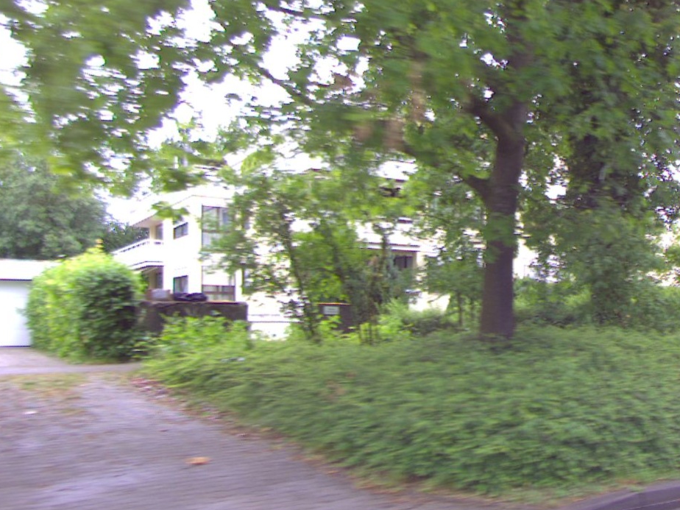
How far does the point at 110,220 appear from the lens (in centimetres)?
5488

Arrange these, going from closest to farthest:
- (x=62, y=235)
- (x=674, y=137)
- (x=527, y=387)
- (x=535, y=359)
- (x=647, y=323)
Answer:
(x=527, y=387), (x=535, y=359), (x=674, y=137), (x=647, y=323), (x=62, y=235)

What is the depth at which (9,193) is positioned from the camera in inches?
1902

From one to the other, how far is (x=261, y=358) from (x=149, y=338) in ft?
15.4

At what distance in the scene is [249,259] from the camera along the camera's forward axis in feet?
48.6

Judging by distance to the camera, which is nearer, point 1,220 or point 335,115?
point 335,115

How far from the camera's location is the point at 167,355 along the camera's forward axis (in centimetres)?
1355

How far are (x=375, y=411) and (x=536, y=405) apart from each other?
5.39 ft

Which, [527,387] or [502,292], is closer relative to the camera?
[527,387]

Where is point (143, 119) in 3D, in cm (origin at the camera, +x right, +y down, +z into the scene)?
(-182, -123, 746)

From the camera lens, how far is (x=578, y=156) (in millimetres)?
17285

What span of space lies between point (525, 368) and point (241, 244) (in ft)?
28.0

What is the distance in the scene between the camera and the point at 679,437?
6.60 metres

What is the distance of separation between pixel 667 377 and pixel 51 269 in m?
17.7

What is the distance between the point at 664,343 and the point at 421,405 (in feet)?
14.3

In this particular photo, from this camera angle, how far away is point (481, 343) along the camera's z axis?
29.9ft

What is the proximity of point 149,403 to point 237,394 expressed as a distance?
1415 mm

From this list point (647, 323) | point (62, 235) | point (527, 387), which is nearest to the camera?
point (527, 387)

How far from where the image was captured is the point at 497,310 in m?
9.52

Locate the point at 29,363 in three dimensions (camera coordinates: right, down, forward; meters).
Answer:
(-5.98, 2.07, 15.43)

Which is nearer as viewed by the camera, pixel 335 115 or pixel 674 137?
pixel 335 115

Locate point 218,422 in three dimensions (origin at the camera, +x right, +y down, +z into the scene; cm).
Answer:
(-149, 204, 942)

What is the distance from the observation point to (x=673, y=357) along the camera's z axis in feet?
29.2
